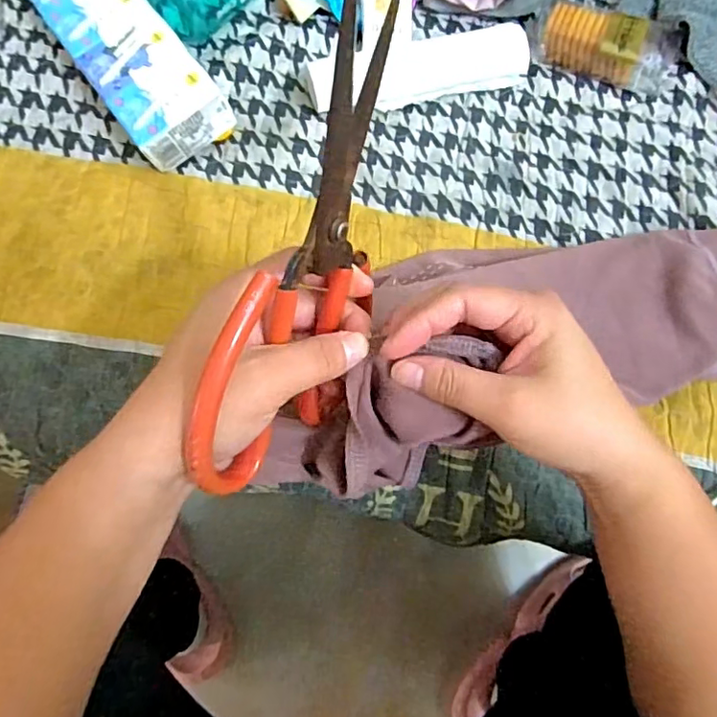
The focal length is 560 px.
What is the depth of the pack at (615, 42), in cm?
49.0
